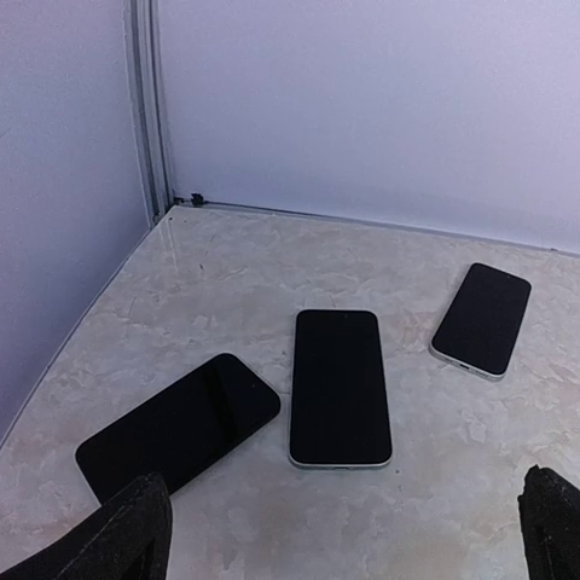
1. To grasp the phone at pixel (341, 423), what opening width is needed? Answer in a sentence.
The physical width of the phone at pixel (341, 423) comes out to 2.7 inches.
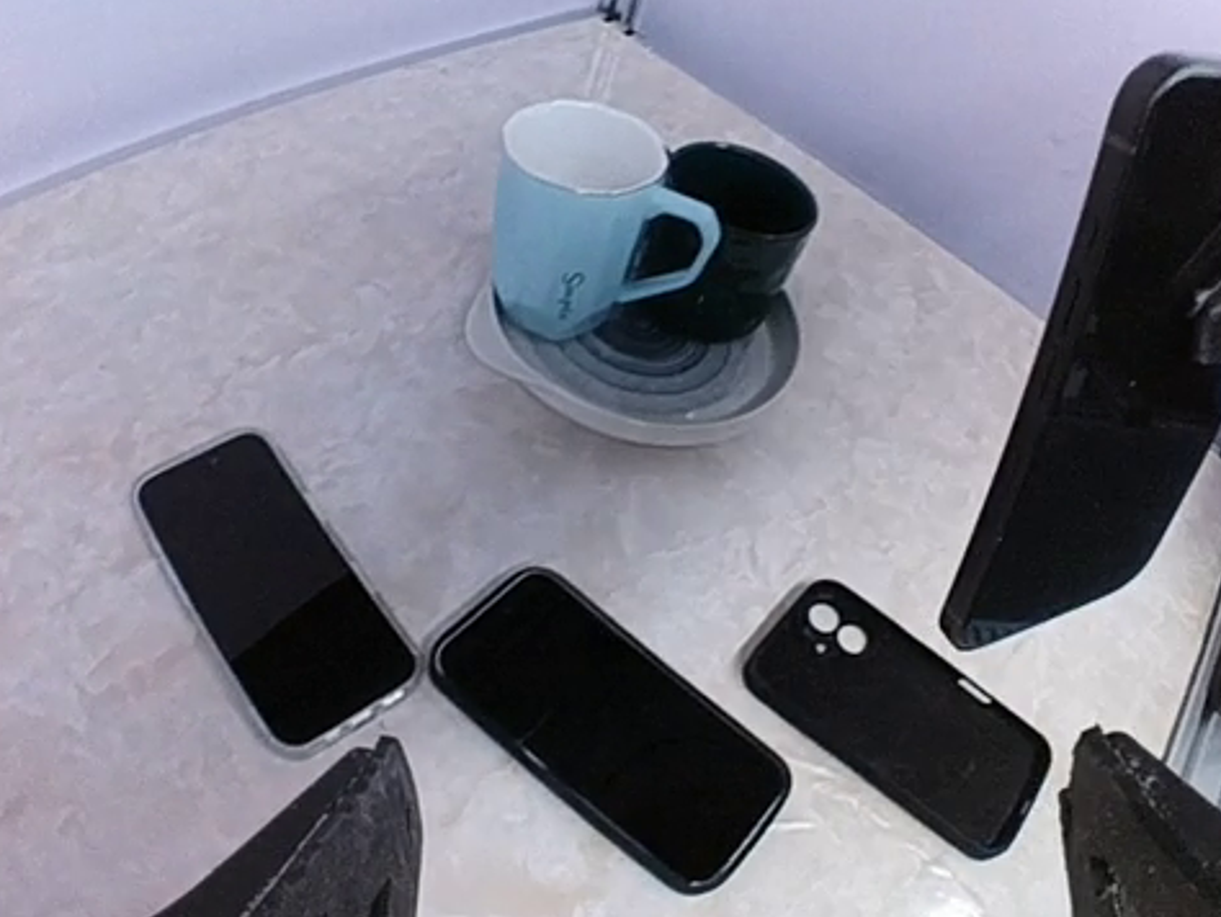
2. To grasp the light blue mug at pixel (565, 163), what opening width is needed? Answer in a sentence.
The physical width of the light blue mug at pixel (565, 163) comes out to 3.8 inches.
